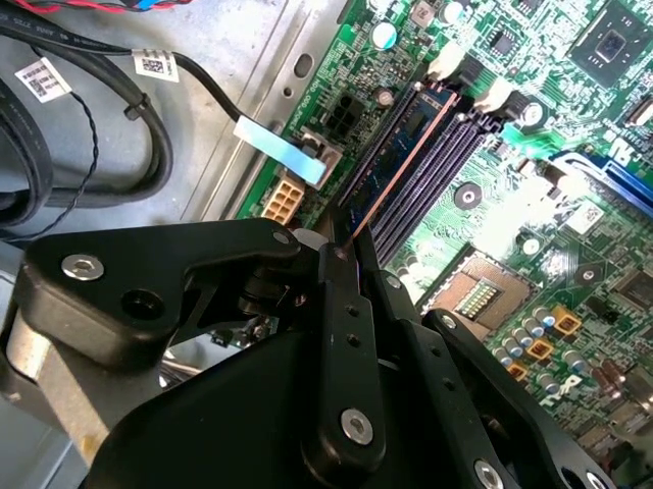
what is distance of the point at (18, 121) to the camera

Somewhere near 13.6 centimetres.

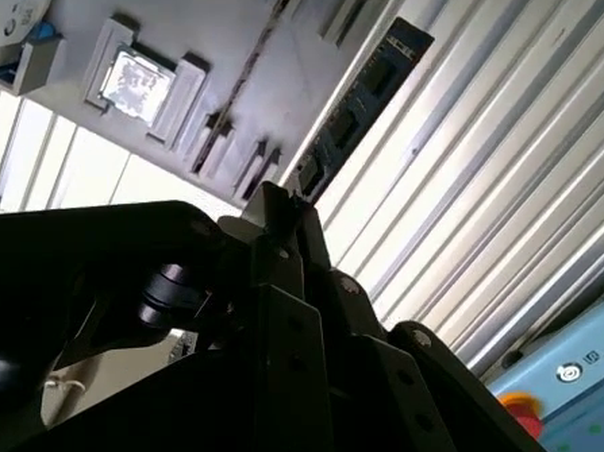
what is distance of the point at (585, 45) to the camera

Somewhere near 32.4 centimetres.

